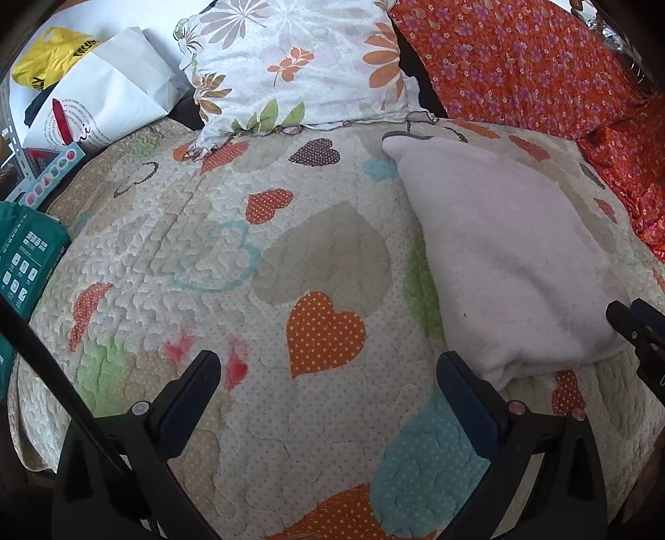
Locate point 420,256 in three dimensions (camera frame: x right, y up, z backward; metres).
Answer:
(0.073, 0.018, -0.196)

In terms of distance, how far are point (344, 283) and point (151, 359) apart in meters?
0.165

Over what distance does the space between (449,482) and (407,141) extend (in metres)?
0.323

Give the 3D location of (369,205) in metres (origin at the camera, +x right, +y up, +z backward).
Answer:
(0.040, 0.072, -0.244)

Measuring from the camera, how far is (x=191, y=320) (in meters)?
0.181

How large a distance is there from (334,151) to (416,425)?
32.9 centimetres

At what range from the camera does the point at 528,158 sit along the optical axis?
290mm

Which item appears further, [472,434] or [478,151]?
[478,151]

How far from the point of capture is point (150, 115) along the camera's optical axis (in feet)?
1.373

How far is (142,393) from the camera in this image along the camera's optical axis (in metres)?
0.139

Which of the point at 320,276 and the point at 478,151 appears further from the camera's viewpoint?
the point at 478,151

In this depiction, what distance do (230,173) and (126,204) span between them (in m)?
0.196

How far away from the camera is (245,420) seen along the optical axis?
0.430ft

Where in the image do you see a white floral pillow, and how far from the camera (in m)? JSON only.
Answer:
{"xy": [299, 67], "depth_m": 0.310}

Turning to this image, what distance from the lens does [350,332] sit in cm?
16.6

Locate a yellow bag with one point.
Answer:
[50, 54]

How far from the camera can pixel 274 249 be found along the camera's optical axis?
224 mm

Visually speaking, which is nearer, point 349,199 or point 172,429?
point 172,429

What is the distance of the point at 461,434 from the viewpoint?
0.112 metres
